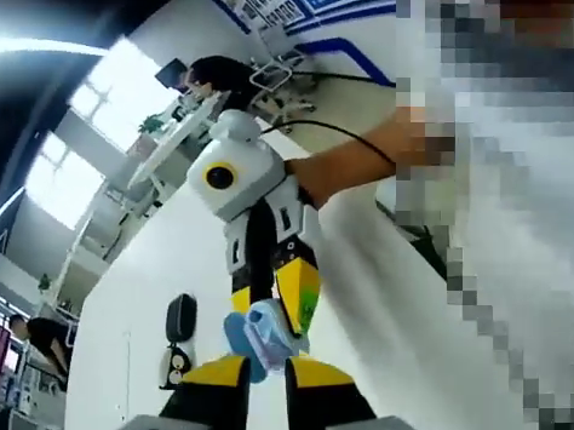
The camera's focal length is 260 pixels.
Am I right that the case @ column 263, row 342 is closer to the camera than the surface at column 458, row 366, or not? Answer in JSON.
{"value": true}
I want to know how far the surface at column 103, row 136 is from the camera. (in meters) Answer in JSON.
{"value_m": 3.558}
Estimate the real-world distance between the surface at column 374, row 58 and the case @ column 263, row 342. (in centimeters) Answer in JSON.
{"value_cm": 225.0}
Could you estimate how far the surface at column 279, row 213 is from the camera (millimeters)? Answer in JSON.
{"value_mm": 203}
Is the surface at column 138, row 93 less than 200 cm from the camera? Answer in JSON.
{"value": false}
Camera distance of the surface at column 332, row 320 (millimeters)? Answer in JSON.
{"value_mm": 263}
